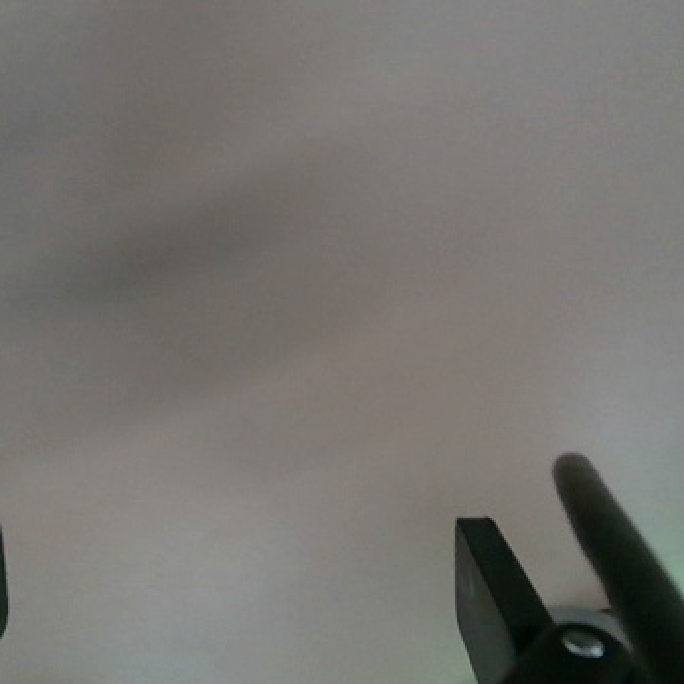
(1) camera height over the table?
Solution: 14.9 inches.
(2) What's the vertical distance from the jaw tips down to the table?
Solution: 10.4 inches.
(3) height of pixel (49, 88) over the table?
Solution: 0.0 inches.
